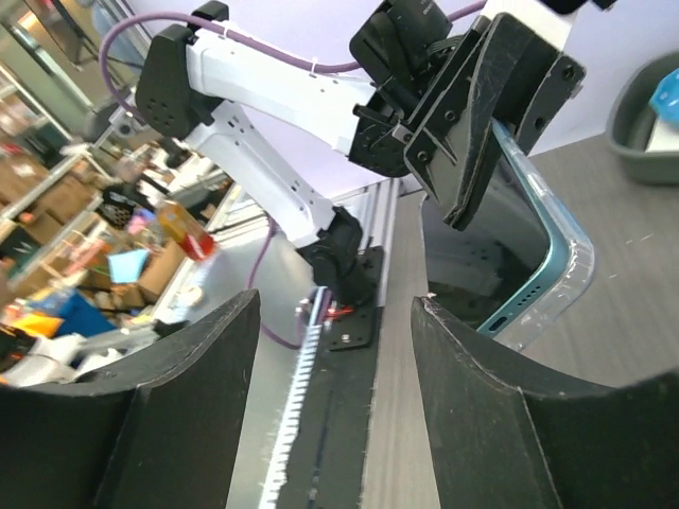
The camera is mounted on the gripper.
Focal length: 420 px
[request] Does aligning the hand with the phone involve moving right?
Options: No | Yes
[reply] Yes
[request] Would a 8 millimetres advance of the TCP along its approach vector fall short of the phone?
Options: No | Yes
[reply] Yes
